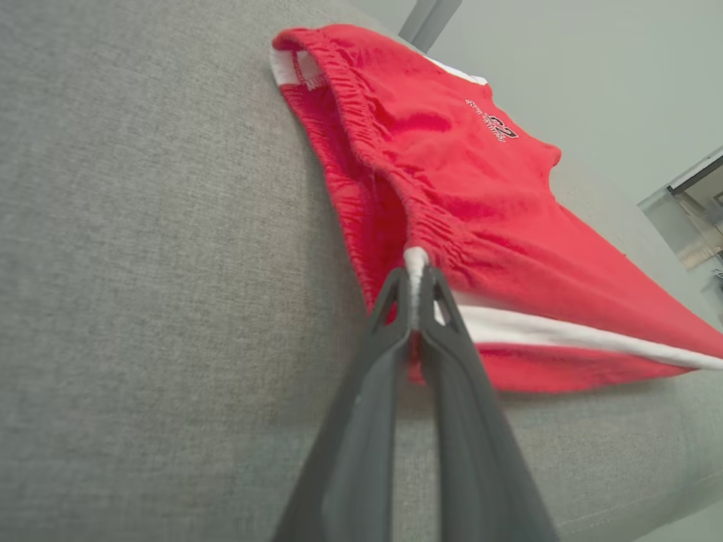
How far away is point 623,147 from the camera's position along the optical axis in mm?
955

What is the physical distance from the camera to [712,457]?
0.282 meters

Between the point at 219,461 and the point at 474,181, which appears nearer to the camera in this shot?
the point at 219,461

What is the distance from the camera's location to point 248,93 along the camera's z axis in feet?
0.630

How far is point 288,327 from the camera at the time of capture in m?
0.146

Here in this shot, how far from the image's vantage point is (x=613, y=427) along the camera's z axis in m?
0.225

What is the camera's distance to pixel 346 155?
19.2cm

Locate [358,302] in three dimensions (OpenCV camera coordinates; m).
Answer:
(-0.001, 0.014, 0.167)

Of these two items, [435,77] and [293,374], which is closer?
[293,374]

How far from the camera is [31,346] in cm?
10.9

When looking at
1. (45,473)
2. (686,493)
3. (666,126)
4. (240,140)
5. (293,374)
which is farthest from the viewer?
(666,126)

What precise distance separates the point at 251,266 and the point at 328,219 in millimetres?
47

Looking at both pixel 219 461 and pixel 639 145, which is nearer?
pixel 219 461

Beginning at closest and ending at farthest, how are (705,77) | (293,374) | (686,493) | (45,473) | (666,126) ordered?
(45,473)
(293,374)
(686,493)
(705,77)
(666,126)

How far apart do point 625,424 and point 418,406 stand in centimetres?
17.9

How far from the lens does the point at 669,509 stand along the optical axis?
239mm

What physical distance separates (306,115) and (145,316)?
0.130m

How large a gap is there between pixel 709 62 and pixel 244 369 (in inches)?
47.44

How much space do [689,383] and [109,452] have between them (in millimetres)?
432

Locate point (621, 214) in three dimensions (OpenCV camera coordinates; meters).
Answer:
(0.365, -0.080, 0.474)

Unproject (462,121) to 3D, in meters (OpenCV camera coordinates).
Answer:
(0.069, -0.102, 0.242)

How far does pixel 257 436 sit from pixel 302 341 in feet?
0.117

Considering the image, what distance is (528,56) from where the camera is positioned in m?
0.727
